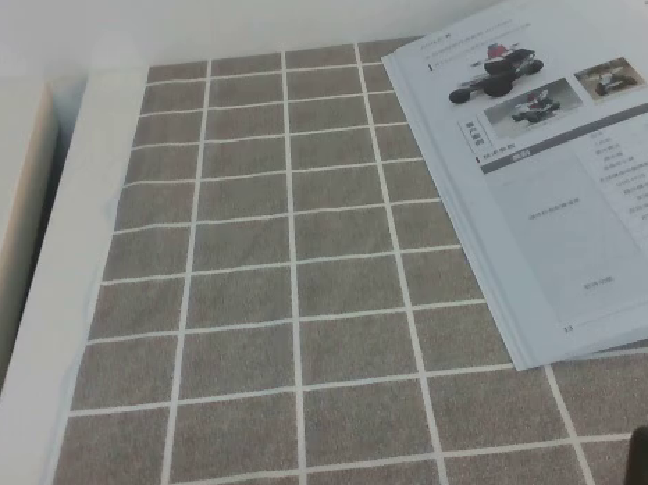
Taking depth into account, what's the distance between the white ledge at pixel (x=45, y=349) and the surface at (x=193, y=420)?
They're about 8.5 cm apart.
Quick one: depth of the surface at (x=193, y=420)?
Its depth is about 32.6 cm.
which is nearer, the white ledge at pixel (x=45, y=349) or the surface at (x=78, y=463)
Going with the surface at (x=78, y=463).
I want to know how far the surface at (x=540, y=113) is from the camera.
Around 45.7 cm.
